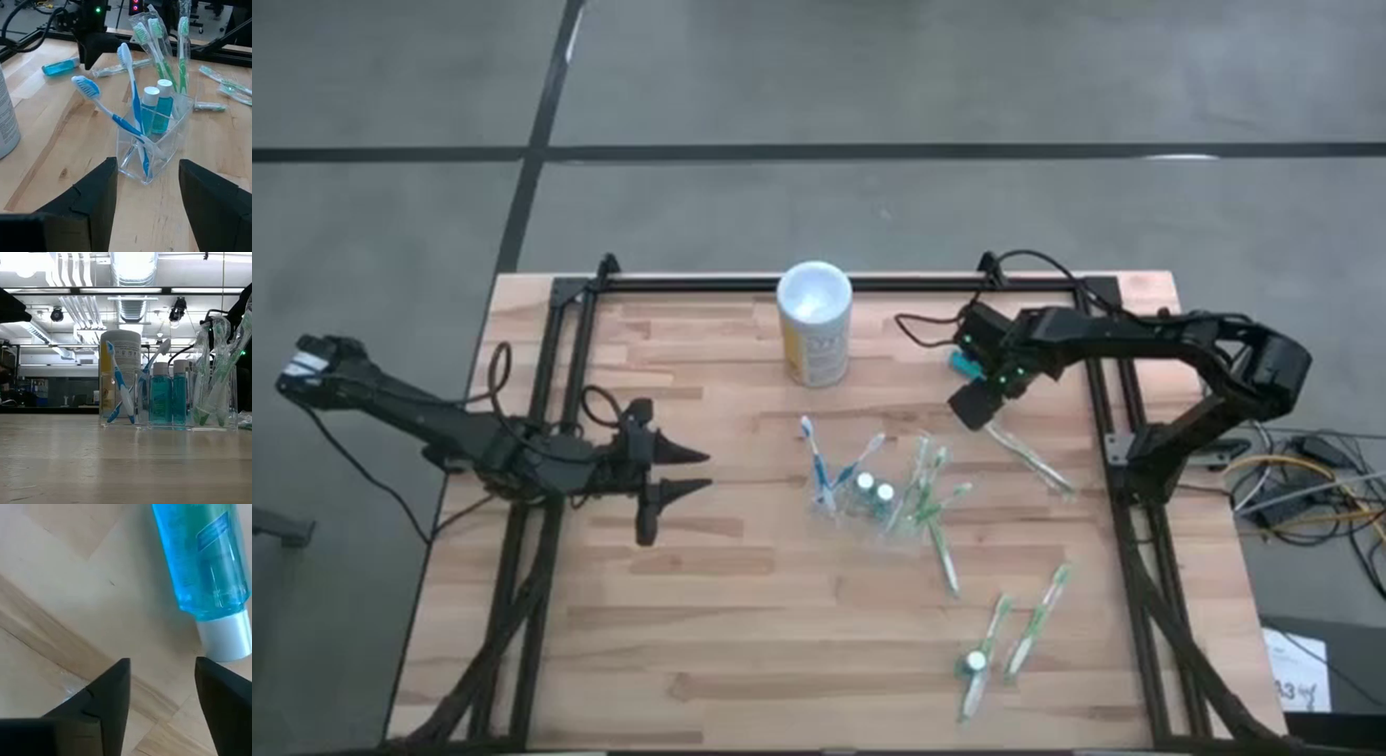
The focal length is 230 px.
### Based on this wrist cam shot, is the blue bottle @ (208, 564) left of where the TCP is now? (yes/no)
No

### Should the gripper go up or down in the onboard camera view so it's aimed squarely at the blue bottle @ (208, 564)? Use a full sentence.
Going by the hand-eye camera, the hand must shift toward the blue bottle @ (208, 564) up.

